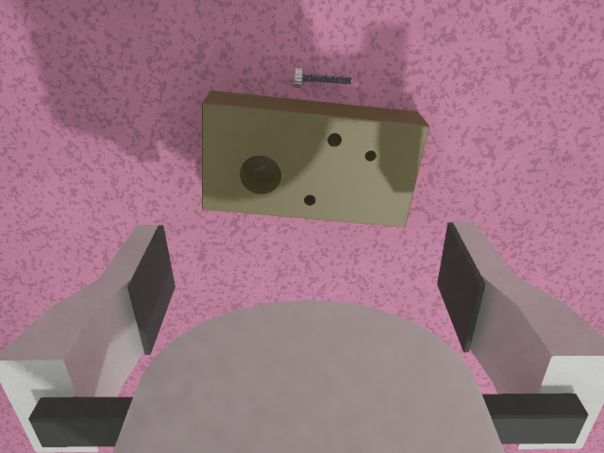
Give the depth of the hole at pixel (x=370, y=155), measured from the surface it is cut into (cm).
0.5
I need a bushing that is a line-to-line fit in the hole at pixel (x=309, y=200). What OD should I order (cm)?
0.5
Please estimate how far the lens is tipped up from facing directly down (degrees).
29
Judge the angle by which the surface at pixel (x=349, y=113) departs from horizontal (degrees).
89
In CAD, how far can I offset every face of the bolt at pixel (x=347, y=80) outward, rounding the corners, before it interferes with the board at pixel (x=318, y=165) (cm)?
0.5
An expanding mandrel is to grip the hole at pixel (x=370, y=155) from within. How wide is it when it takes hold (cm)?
0.4
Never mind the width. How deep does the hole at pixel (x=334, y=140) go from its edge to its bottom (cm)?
0.7
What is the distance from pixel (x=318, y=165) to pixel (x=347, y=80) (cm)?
3.3
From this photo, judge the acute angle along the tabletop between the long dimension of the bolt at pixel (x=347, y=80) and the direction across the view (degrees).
4
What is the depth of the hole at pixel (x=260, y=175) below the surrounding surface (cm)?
1.2
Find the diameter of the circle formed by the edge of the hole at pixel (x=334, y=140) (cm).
0.5
